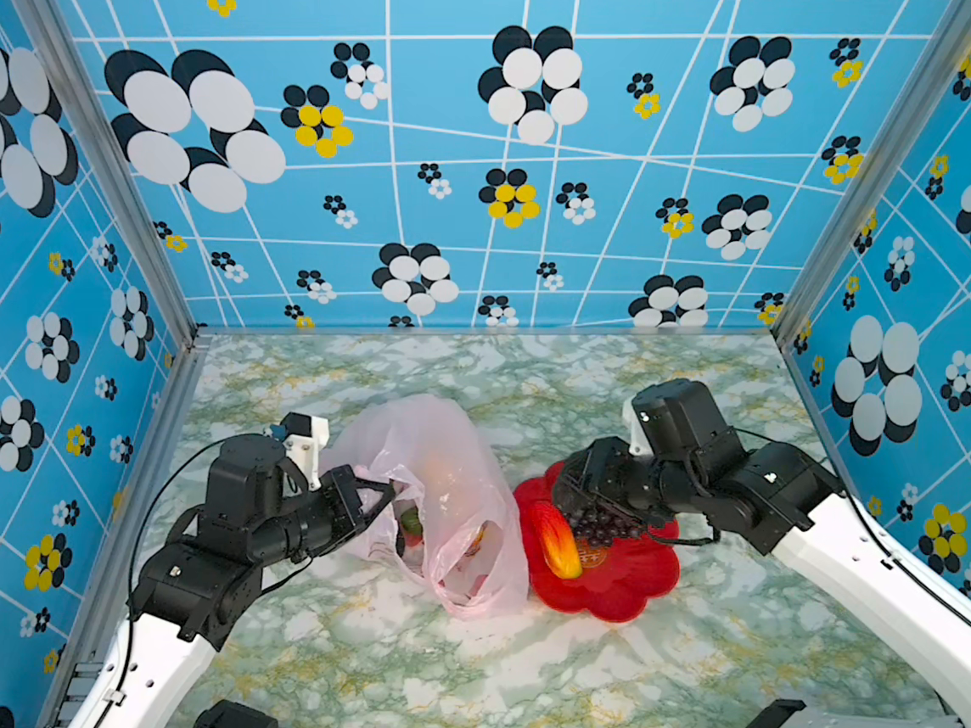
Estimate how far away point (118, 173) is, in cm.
97.6
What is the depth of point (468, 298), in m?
1.222
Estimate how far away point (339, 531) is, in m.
0.625
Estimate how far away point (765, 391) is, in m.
1.134
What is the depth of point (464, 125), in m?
0.958
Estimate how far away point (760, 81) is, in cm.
90.0
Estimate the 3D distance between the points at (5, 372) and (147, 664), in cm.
50.8
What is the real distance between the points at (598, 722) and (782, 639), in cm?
28.7
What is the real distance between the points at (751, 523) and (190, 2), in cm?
90.3
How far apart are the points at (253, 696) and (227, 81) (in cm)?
84.9
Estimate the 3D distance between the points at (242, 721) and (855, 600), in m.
0.597
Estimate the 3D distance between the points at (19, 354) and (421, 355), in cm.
63.5
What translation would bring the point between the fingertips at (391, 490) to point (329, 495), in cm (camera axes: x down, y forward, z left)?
-0.8, -8.7, 5.5
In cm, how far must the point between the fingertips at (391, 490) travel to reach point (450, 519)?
13.7
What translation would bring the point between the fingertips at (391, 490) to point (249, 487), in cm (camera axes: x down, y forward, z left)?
-3.3, -18.6, 10.5
